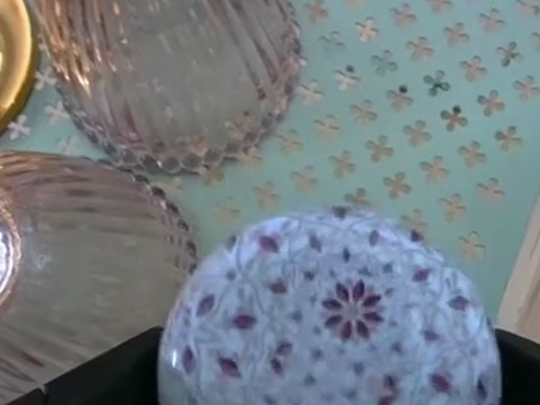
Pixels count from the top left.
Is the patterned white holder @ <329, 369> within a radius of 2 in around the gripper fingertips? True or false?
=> True.
